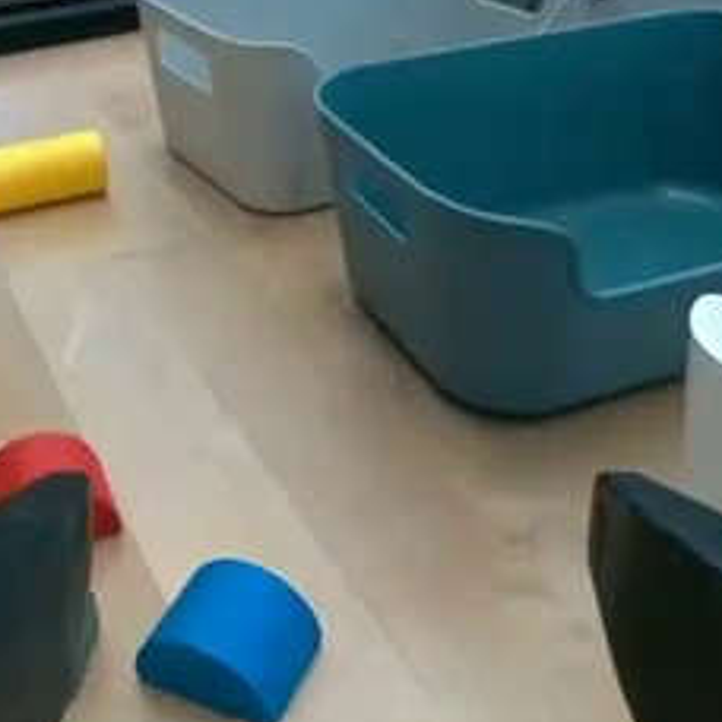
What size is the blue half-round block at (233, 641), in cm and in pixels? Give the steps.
Physical size ≈ 3.5 cm
Endpoints: (198, 705), (271, 575)
Size in pixels = √((271 − 198)² + (705 − 575)²) = 149 px
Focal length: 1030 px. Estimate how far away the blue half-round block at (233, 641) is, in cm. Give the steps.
Depth = focal length × physical size ÷ size in pixels = 1030 × 3.5 ÷ 149 = 24.2 cm
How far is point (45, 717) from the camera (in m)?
0.089
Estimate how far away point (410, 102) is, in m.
0.397
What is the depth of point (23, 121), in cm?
58.3
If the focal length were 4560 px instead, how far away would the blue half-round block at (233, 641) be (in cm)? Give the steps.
Depth = focal length × physical size ÷ size in pixels = 4560 × 3.5 ÷ 149 = 107.1 cm
